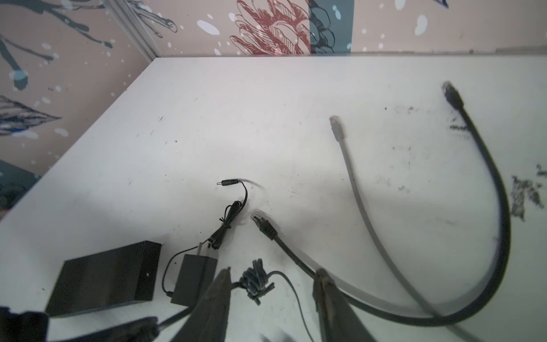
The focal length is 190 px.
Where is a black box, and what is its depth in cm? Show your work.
Pixel: (107, 279)
Edge pixels: (54, 288), (157, 269)
Span in pixels = √((157 - 54)² + (288 - 269)²) = 105 px
Actual span ≈ 14.2 cm
Depth = focal length × actual span / span in pixels = 190 × 14.2 / 105 = 25.7 cm
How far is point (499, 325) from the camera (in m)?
0.159
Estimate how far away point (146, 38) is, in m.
0.619
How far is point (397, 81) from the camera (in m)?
0.314
